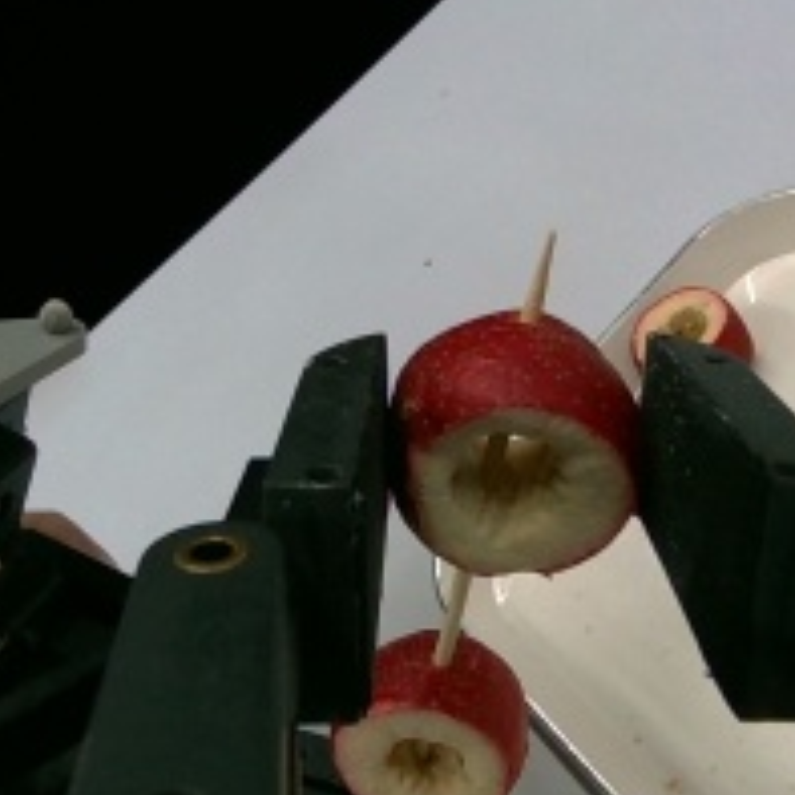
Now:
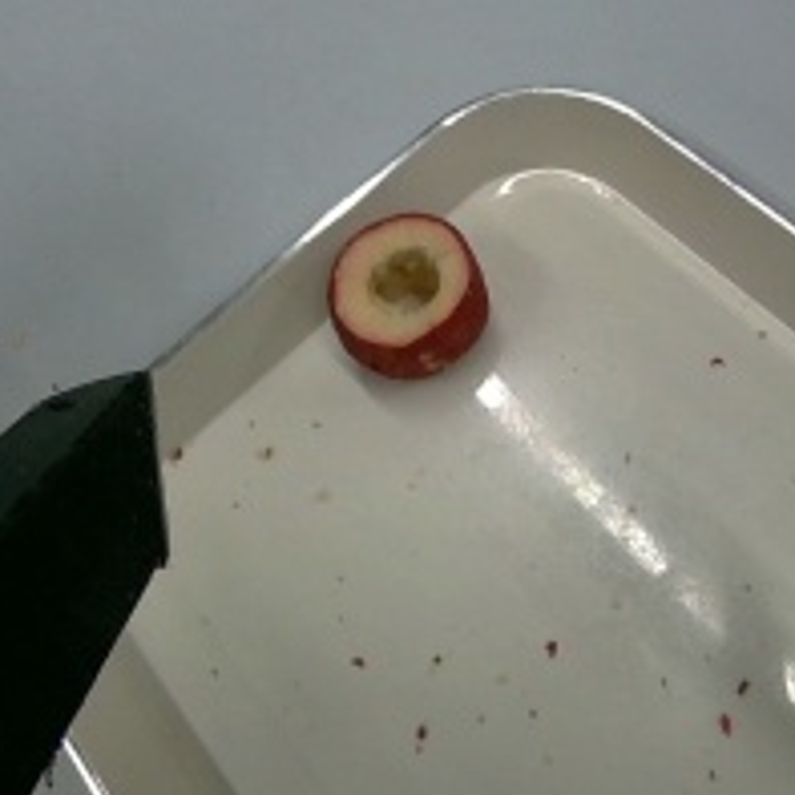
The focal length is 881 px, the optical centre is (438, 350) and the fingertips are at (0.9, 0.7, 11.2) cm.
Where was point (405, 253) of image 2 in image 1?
[680, 312]
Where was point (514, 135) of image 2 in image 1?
[756, 234]
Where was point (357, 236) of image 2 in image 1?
[644, 313]
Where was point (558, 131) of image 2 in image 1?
[789, 222]
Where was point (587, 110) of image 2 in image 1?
out of view
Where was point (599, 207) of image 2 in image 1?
out of view
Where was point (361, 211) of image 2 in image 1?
[647, 304]
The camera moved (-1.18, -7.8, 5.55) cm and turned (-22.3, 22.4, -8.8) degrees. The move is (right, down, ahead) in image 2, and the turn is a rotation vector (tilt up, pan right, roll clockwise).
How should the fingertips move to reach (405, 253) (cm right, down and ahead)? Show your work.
Same point in image 1: (680, 312)
Lens distortion: small
Without the rotation = (680, 312) rotated by (22.3, -22.4, 8.8) degrees = (363, -38)
Parallax in y = -38 − 253 = -291 px
Pixels from centre = -38 − 350 = -388 px
Depth = (focal length × move down − pixels from centre × move ahead) ÷ parallax = (881 × (-7.8) − (-388) × 5.55) ÷ (-291) = (-6871.8 − (-2153.4)) ÷ (-291) = -4718.4 ÷ (-291) = 16.2 cm
Right of the camera = (x − centre x) × depth ÷ focal length = (405 − 438) × 16.2 ÷ 881 = -0.6 cm
Down from the camera = (y − centre y) × depth ÷ focal length = (253 − 350) × 16.2 ÷ 881 = -1.8 cm
From the fingertips = (right, down, depth) − fingertips = (-0.6, -1.8, 16.2) − (0.9, 0.7, 11.2) = (-1.5, -2.5, 5.0) cm
Between the fingers? no
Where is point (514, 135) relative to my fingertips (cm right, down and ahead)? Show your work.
Same point in image 1: (756, 234)
Lens distortion: small
Without the rotation = (756, 234) rotated by (22.3, -22.4, 8.8) degrees = (455, -106)
Parallax in y = -106 − 135 = -241 px
Pixels from centre = -106 − 350 = -456 px
Depth = (focal length × move down − pixels from centre × move ahead) ÷ parallax = (881 × (-7.8) − (-456) × 5.55) ÷ (-241) = (-6871.8 − (-2530.8)) ÷ (-241) = -4341 ÷ (-241) = 18.0 cm
Right of the camera = (x − centre x) × depth ÷ focal length = (514 − 438) × 18.0 ÷ 881 = 1.6 cm
Down from the camera = (y − centre y) × depth ÷ focal length = (135 − 350) × 18.0 ÷ 881 = -4.4 cm
From the fingertips = (right, down, depth) − fingertips = (1.6, -4.4, 18.0) − (0.9, 0.7, 11.2) = (0.7, -5.1, 6.8) cm
Between the fingers? no
